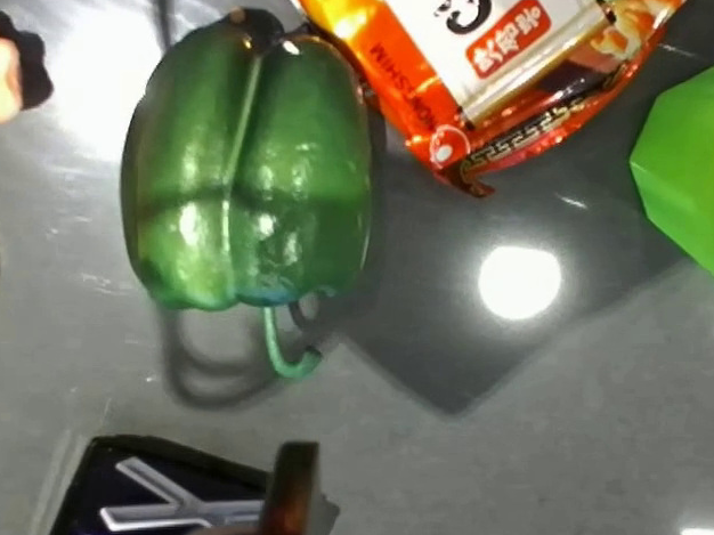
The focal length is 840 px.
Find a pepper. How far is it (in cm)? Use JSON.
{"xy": [249, 147], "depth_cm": 23.2}
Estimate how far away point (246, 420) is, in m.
0.35
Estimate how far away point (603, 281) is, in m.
0.34
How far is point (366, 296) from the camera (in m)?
0.33
